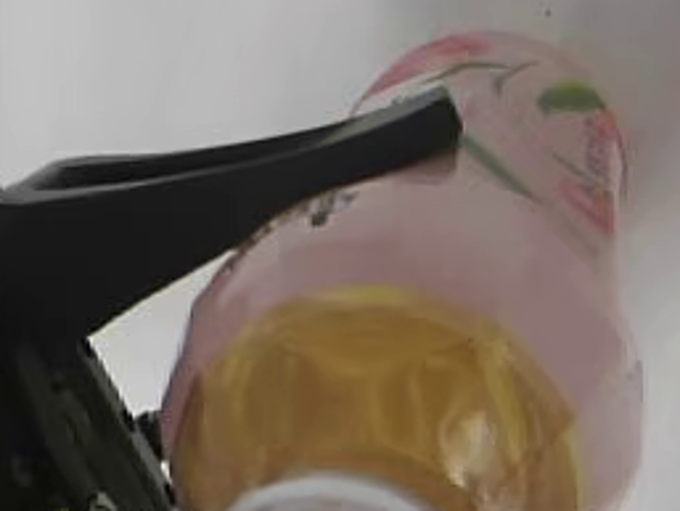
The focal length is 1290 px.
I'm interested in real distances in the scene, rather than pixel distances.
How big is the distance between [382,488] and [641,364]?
0.674 feet

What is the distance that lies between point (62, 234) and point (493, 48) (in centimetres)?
13.0

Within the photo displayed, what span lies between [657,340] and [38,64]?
212mm

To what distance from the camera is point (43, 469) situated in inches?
7.82

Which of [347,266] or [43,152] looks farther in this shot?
[43,152]

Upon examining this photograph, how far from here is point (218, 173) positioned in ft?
0.630

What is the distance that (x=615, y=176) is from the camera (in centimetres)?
27.1

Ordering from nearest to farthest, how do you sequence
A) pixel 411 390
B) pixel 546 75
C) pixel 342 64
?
1. pixel 411 390
2. pixel 546 75
3. pixel 342 64

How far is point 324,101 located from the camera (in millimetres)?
353

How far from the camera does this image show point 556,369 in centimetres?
15.5

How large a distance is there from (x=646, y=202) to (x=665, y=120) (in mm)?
20

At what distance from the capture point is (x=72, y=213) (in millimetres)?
194

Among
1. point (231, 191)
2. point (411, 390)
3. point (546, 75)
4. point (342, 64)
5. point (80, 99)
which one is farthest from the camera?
point (80, 99)

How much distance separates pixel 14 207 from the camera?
19.5 centimetres

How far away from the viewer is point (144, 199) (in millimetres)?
193

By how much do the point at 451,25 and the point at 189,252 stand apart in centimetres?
15.2

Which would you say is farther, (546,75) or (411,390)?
(546,75)

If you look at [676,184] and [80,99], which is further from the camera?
[80,99]

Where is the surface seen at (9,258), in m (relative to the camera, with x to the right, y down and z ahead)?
(-0.050, 0.000, 0.196)

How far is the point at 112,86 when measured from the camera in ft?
1.297

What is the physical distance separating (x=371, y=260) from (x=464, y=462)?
0.032 meters

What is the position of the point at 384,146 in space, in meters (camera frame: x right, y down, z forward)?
(0.007, -0.016, 0.194)

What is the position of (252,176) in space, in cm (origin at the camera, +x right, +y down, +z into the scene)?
(-1.3, -1.2, 19.2)
